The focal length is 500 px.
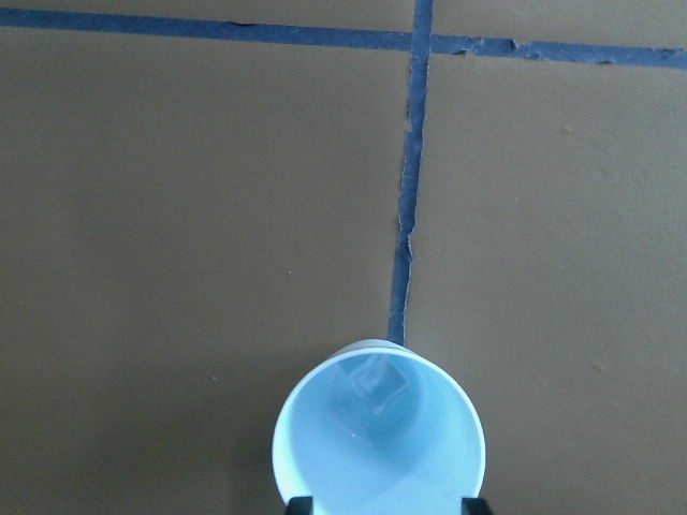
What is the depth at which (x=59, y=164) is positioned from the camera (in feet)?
0.880

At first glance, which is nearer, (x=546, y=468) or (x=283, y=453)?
(x=283, y=453)

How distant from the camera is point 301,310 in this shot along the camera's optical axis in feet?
0.868

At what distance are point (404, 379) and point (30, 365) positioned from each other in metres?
0.202

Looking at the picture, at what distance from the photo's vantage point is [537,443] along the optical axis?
0.856 ft

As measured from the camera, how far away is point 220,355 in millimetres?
266

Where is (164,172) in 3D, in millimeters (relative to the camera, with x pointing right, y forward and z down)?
(-97, 267, -45)

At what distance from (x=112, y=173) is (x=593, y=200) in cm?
25.6

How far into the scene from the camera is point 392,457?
24.0 cm

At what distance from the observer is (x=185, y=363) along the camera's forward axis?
0.875 ft

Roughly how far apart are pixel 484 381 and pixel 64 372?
22.6cm

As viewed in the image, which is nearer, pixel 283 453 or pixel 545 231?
pixel 283 453

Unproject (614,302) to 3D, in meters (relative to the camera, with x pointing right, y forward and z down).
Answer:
(0.141, 0.260, 0.024)

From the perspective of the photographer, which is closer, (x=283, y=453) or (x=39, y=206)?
(x=283, y=453)

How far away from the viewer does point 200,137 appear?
266mm

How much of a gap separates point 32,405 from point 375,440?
18.6 centimetres

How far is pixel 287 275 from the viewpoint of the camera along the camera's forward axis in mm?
265

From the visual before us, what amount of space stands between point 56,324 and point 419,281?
0.647ft

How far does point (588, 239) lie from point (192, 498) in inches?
9.90

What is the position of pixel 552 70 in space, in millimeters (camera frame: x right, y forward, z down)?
(109, 260, -97)

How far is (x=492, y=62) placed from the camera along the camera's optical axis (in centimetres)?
26.1
